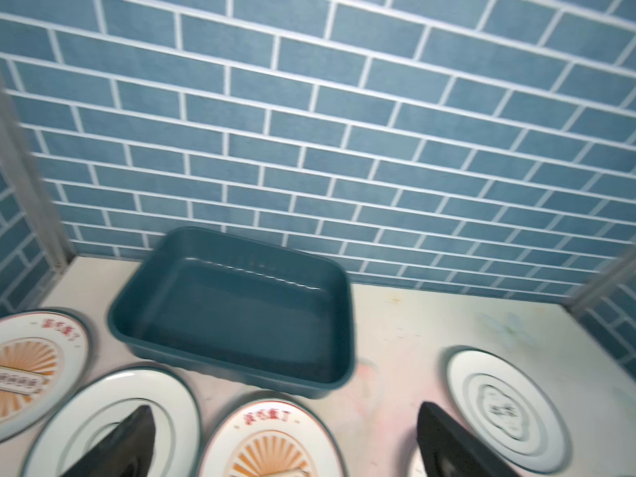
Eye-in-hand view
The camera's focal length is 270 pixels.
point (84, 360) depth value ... 0.323 metres
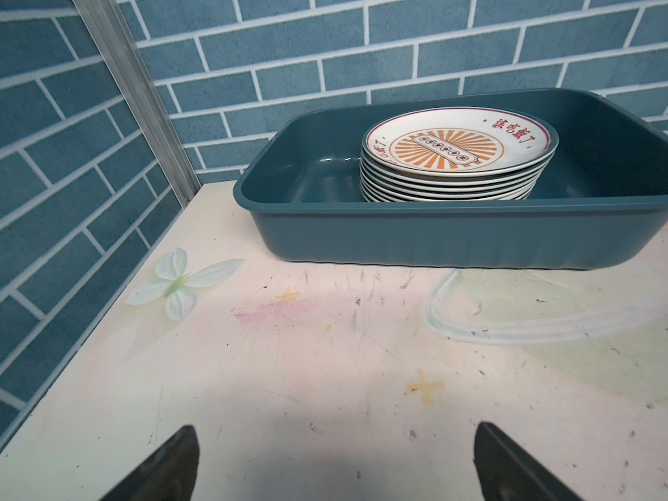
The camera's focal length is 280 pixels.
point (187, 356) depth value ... 0.221 metres
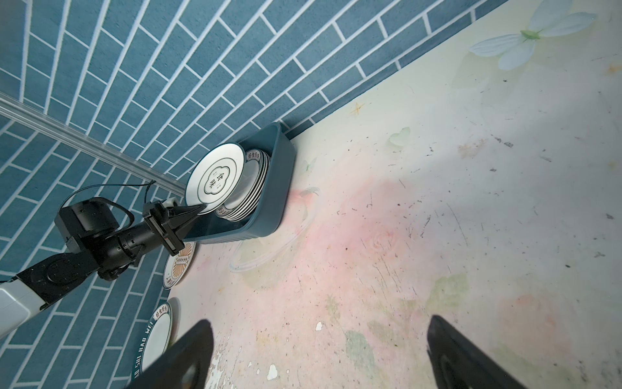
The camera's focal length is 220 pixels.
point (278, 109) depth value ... 0.528 metres
